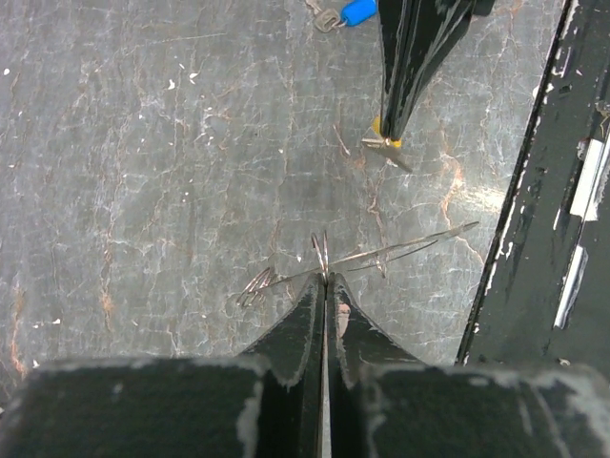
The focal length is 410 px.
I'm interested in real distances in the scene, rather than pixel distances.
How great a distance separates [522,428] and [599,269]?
1.241ft

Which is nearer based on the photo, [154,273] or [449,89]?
[449,89]

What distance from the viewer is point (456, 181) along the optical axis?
1.197ft

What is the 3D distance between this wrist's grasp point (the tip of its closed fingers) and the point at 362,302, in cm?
22.9

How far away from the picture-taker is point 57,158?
453 millimetres

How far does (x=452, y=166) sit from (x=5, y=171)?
1.536ft

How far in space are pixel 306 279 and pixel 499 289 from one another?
0.171 m

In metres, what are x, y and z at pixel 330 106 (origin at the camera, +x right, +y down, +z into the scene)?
(0.025, -0.118, 0.398)

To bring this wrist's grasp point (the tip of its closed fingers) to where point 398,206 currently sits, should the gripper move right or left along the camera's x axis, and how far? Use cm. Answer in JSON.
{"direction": "right", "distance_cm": 7.8}

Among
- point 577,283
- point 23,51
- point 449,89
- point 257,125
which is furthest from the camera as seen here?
point 23,51

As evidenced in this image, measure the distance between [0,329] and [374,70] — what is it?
46.0 centimetres

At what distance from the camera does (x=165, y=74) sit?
0.439m

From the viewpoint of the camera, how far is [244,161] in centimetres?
40.9

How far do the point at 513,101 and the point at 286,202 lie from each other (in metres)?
0.229

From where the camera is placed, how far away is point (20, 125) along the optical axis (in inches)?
18.42

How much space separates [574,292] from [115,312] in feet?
1.382

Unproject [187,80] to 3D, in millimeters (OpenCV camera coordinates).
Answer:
(-121, -153, 433)

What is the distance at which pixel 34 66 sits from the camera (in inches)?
18.67

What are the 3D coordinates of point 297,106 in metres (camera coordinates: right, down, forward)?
(-0.006, -0.120, 0.405)

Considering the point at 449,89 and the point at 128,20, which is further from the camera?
the point at 128,20

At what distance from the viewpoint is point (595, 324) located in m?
0.323

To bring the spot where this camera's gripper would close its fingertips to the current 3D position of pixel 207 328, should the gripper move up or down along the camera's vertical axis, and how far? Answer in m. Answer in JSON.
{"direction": "down", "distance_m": 0.075}

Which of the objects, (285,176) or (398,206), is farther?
(285,176)

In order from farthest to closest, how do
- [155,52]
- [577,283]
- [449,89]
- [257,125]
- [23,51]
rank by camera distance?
[23,51], [155,52], [257,125], [449,89], [577,283]

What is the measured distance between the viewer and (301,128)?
0.401 metres

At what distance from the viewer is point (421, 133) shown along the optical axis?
377 millimetres

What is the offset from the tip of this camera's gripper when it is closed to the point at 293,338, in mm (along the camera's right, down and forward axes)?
(-10, 5, -59)
